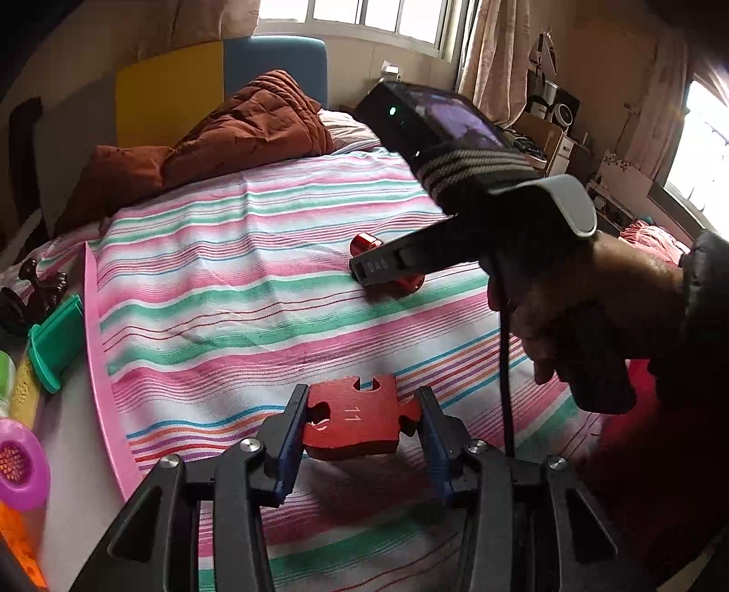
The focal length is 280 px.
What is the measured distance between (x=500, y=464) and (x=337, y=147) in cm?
60.0

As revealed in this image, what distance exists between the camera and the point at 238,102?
43.7cm

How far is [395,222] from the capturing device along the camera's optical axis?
11.70 inches

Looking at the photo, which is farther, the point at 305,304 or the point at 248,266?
the point at 248,266

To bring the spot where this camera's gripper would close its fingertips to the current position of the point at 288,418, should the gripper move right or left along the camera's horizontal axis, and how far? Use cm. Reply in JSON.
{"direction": "left", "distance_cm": 2.6}

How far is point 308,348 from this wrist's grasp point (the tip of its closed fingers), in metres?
0.056

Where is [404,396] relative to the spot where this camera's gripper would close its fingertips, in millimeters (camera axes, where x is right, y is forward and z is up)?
(25, 26, -11)

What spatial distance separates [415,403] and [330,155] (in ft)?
1.610

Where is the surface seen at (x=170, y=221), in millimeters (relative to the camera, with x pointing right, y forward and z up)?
(-226, 259, 114)

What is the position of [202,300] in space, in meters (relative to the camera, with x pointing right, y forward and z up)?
(-0.118, 0.183, 0.013)

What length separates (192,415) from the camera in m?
0.126

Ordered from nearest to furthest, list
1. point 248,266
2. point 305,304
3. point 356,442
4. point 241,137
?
point 356,442 → point 305,304 → point 248,266 → point 241,137

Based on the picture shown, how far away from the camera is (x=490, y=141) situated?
0.108 m

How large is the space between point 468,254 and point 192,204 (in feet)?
1.094

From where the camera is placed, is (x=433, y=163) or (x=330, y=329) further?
(x=330, y=329)

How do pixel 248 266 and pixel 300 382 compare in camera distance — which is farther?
pixel 248 266

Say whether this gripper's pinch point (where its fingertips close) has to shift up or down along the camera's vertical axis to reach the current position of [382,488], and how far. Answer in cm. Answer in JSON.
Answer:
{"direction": "down", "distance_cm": 4.7}

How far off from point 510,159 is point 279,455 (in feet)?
0.519

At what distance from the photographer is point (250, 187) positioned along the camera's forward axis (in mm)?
328

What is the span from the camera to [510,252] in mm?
96

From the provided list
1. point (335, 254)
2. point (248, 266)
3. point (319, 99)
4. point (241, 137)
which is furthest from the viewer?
point (319, 99)

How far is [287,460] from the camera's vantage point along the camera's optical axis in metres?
0.076

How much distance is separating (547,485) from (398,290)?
18.2 centimetres

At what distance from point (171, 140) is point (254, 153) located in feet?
1.881

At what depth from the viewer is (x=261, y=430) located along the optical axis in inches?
3.39

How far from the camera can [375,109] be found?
11.1cm

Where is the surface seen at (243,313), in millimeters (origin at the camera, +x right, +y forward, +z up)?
(-82, 183, 3)
